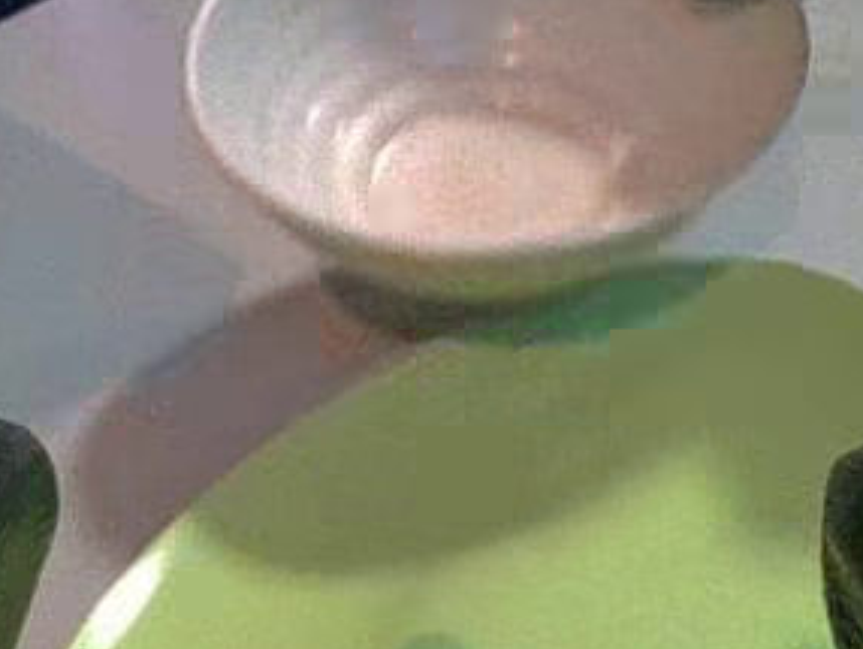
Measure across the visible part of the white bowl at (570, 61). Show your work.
True size ≈ 15.7 cm
Endpoints: (214, 157), (794, 2)
Size in pixels = √((794 − 214)² + (157 − 2)²) = 600 px
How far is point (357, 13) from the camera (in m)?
0.387
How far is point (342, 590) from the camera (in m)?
0.282
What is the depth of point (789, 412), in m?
0.289
